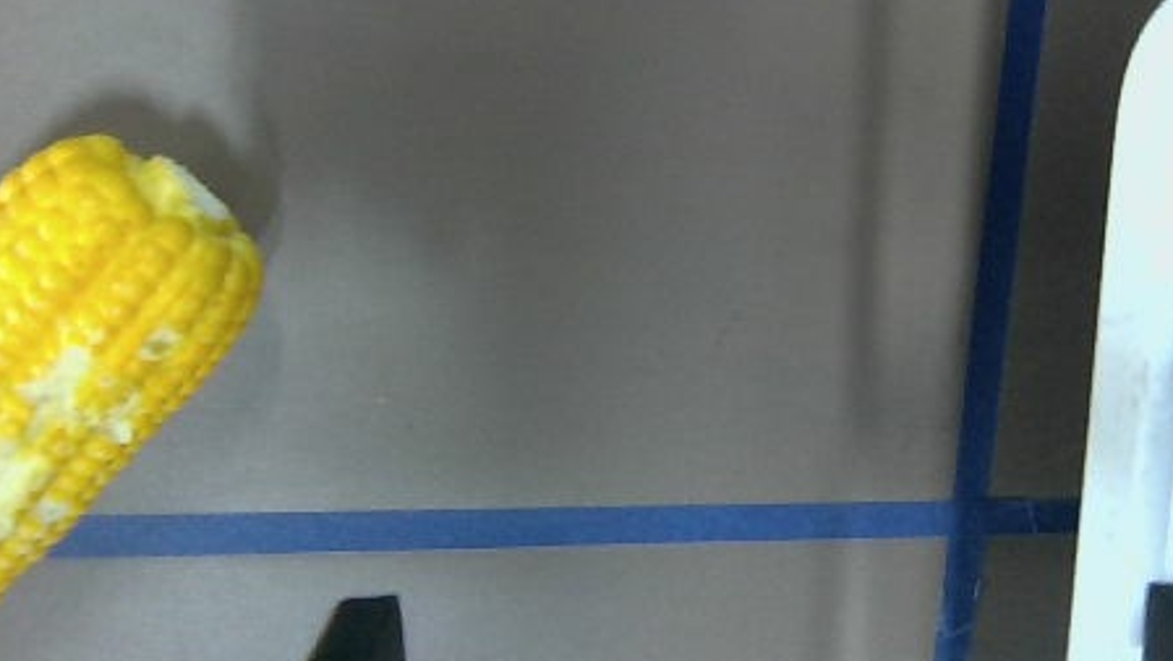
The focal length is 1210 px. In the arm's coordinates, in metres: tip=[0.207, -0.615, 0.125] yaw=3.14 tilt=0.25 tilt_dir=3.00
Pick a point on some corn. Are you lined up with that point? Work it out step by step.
Corn: pixel (97, 283)
Where the gripper would land: (592, 351)
Offset right in the image: about -0.097 m
Offset up in the image: about 0.034 m
Image right, in the arm's axes = (cos(yaw), sin(yaw)) = (cos(3.14), sin(3.14)) = (-1.000, 0.002)
Image up, in the arm's axes = (-sin(yaw), cos(yaw)) = (-0.002, -1.000)
Move = offset right * image right + offset up * image up = -0.097 * (-1.000, 0.002) + 0.034 * (-0.002, -1.000) = (0.097, -0.034) m
Goal = tip + move = (0.207, -0.615) + (0.097, -0.034) = (0.304, -0.649) m
Length of the move = sqrt(0.097^2 + (-0.034)^2) = 0.103 m
Lined up (within 0.02 m)? 0.103 >= 0.02, so no
